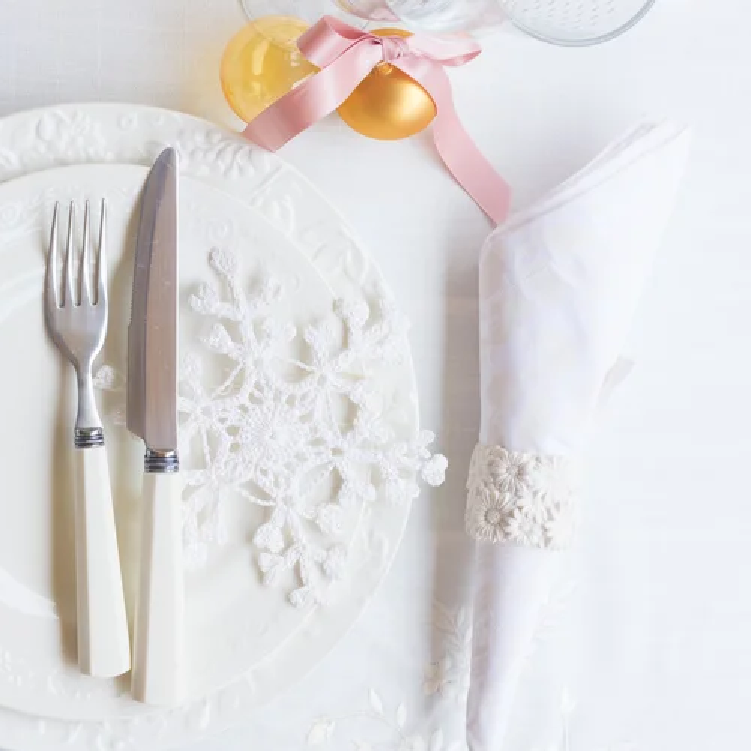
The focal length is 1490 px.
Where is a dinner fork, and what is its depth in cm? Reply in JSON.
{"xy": [93, 470], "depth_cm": 60.7}
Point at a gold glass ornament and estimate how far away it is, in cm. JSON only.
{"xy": [388, 102], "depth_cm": 63.4}
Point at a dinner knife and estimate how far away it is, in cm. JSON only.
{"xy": [158, 440], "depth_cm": 61.3}
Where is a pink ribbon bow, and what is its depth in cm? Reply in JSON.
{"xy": [350, 71], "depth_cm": 62.9}
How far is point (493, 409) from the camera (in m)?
0.65
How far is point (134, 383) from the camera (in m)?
0.62
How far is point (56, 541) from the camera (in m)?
0.62
